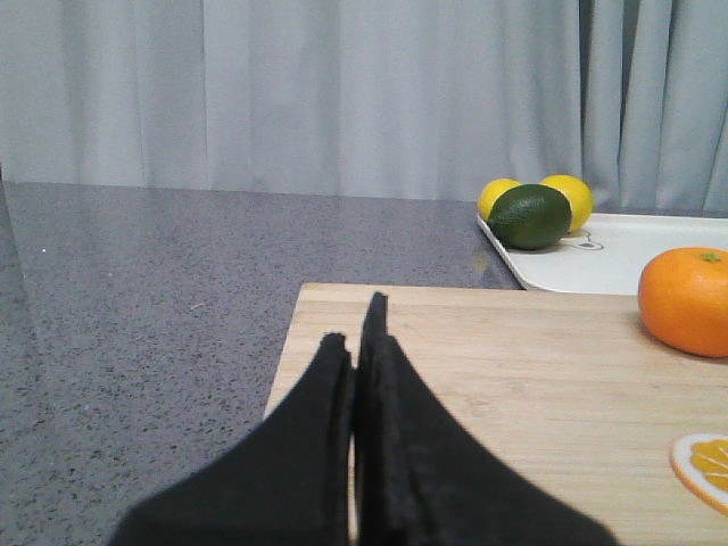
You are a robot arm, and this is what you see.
Is distance camera to the spot at pixel [520, 406] smaller than 14 cm?
Answer: No
Is distance camera to the spot at pixel [50, 269] smaller than 120 cm?
Answer: Yes
Is distance camera to the spot at pixel [83, 133] smaller than 180 cm?
Answer: Yes
Is distance camera to the spot at pixel [438, 269] smaller than 67 cm?
Answer: Yes
Is distance camera to the spot at pixel [83, 105] smaller than 43 cm?
Answer: No
Is distance camera to the spot at pixel [13, 437] smaller than 40 cm?
Answer: Yes
